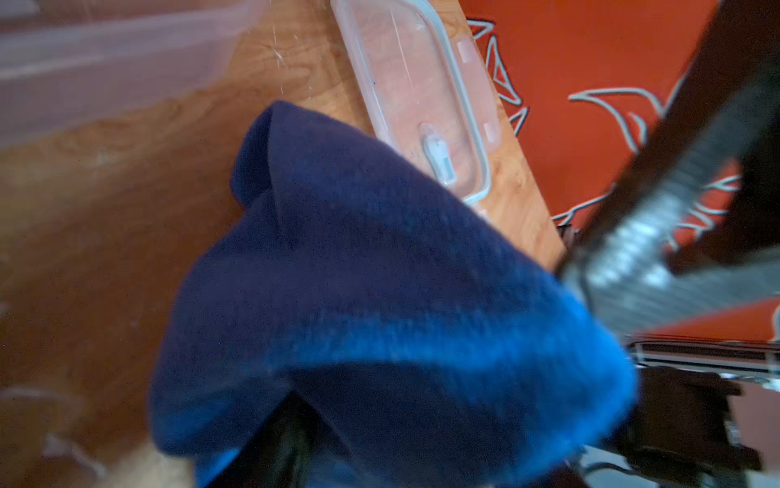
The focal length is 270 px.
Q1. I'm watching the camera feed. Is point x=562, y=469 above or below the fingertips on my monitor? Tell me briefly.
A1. In the image, point x=562, y=469 is below the fingertips.

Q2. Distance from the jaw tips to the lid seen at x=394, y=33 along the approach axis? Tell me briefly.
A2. Roughly 24.2 cm.

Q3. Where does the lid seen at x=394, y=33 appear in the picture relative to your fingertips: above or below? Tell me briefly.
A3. In the picture, the lid seen at x=394, y=33 is above the fingertips.

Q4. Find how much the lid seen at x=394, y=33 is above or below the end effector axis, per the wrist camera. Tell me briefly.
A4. 13.1 cm up in the wrist view.

